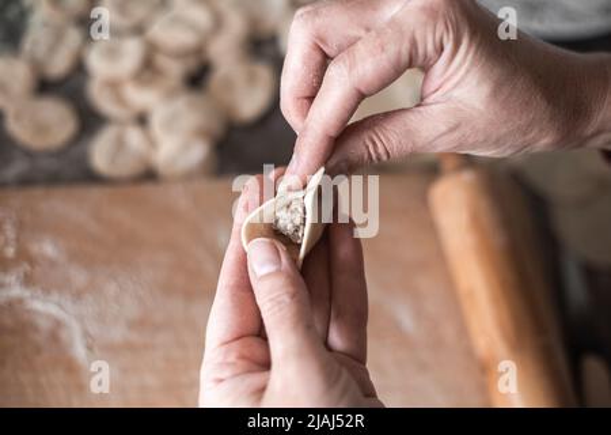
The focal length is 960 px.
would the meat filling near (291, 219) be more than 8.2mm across yes
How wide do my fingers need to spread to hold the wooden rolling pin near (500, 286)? about 53mm
